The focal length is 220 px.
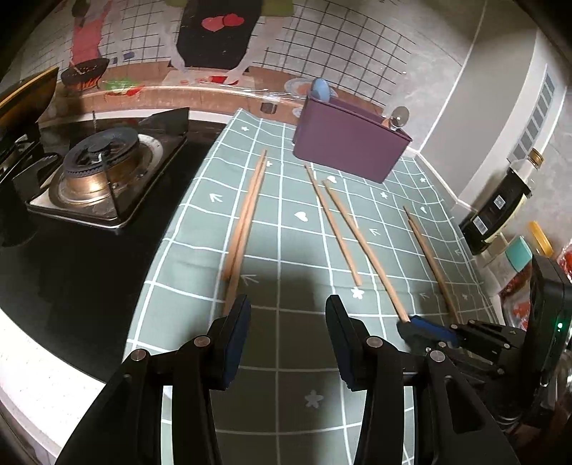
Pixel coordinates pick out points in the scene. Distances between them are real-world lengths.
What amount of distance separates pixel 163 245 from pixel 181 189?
0.261ft

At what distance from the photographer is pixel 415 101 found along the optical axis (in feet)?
1.216

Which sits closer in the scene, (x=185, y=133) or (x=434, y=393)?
(x=434, y=393)

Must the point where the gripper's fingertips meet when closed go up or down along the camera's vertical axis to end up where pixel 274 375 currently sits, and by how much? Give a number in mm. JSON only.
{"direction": "down", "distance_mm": 58}

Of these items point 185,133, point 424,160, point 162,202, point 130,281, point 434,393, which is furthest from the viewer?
point 424,160

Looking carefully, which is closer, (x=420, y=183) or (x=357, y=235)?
(x=357, y=235)

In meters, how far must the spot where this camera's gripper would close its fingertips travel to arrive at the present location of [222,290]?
0.060

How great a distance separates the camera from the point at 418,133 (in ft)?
1.420

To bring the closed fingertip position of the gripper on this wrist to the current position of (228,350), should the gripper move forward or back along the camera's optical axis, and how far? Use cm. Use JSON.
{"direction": "back", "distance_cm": 5.6}

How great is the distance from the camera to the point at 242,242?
19.6 cm

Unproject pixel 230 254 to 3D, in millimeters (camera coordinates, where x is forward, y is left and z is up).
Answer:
(183, 48, -11)

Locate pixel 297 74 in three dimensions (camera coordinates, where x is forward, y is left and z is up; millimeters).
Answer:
(353, -23, 342)

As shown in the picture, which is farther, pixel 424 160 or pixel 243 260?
pixel 424 160

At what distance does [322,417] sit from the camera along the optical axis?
117 mm

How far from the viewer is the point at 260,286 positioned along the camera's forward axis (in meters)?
0.177

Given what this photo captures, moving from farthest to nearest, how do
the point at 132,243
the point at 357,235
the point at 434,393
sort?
1. the point at 357,235
2. the point at 132,243
3. the point at 434,393

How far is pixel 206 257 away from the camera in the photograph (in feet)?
0.585

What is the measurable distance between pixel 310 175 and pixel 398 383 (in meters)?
0.295

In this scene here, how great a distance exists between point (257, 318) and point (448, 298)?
0.241 meters

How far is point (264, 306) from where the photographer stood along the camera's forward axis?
0.166 metres

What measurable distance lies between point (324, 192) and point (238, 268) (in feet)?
0.571

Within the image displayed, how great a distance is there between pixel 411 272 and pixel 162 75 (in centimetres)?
59.5

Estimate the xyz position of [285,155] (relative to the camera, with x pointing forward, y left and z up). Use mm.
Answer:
(338, 3, 140)

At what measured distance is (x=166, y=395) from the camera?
0.101 m

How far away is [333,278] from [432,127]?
505 millimetres

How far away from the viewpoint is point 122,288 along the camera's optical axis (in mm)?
134

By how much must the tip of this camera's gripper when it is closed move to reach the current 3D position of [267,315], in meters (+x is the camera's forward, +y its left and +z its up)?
(0.031, 0.015, -0.022)
